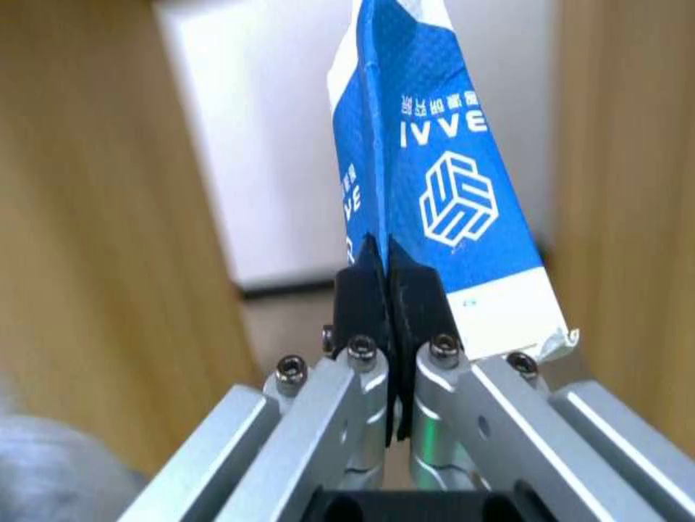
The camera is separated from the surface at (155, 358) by 20.6 inches.
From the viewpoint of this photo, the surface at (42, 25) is 16.4 inches away.
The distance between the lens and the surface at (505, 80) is 30.7 inches.
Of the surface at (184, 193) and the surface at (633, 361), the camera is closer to the surface at (633, 361).
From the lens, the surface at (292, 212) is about 37.1 inches away.
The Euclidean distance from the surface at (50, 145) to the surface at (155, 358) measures 9.8 inches.
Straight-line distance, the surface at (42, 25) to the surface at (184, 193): 10.6 inches.
